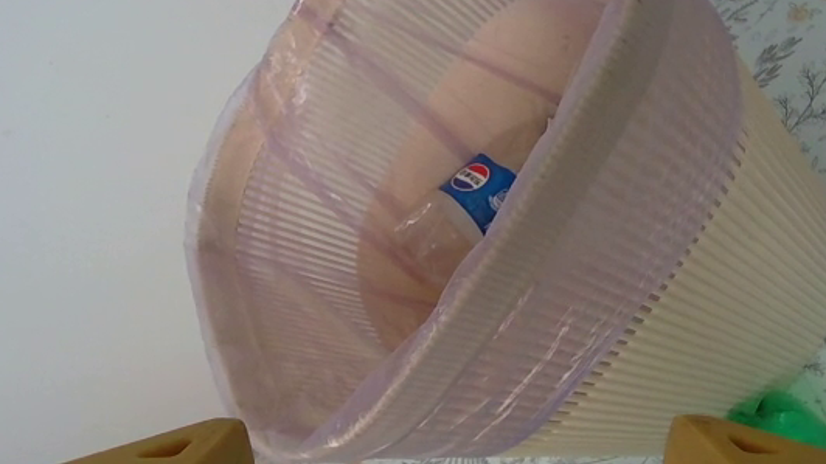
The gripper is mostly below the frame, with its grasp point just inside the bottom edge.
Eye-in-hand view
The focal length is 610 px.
The blue-labelled bottle is on the left or the right of the end effector? Answer: Right
What is the remaining forward travel for the fingers to reach the bin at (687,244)? A rough figure will do. Answer: About 130mm
quick check: the bin left or right of the tool tip Answer: Right
From the camera, how far is the blue-labelled bottle? A rough figure will do. Answer: About 400mm
